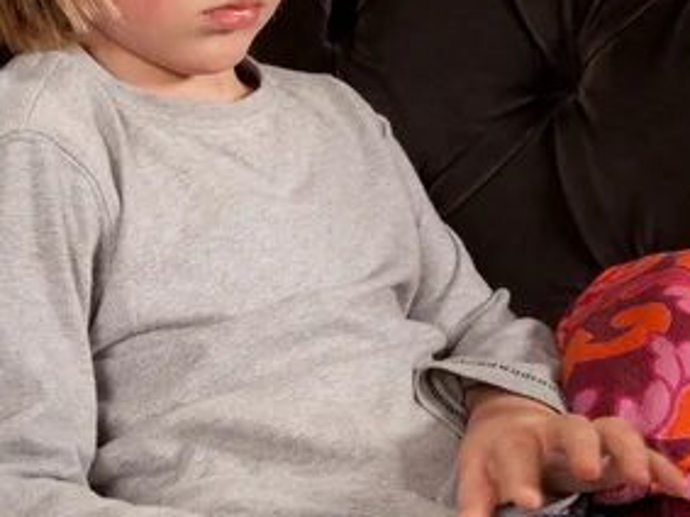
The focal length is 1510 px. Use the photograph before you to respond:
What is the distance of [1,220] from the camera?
0.90 metres

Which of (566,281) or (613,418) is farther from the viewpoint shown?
(566,281)

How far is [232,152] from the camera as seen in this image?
1.06 metres

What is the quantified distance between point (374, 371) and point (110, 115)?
0.82 feet

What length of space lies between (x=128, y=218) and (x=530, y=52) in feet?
1.51

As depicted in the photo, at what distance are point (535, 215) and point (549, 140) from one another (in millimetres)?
65

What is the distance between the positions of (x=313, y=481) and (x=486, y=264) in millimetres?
384

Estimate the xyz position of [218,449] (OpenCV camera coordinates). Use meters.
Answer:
(-0.08, 0.12, 0.95)

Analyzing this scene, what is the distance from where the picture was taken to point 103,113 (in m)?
1.00

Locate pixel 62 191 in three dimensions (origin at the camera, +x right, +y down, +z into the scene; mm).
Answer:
(-177, -42, 933)

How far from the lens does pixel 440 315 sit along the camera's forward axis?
1.16 metres

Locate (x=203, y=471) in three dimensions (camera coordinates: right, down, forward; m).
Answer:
(-0.09, 0.13, 0.94)

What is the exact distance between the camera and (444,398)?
1.06 metres

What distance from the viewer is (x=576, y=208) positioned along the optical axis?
4.19 ft

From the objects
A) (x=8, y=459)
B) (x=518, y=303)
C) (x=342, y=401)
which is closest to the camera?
(x=8, y=459)

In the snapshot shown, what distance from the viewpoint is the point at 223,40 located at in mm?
1029

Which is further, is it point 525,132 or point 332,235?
point 525,132

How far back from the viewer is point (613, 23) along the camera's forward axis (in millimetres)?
1290

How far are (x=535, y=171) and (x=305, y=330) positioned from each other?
34cm

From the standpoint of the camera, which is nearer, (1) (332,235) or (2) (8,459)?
(2) (8,459)

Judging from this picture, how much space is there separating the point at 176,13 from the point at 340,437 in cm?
30

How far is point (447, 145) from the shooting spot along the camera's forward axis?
128cm

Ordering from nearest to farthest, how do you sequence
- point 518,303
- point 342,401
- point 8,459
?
point 8,459 < point 342,401 < point 518,303
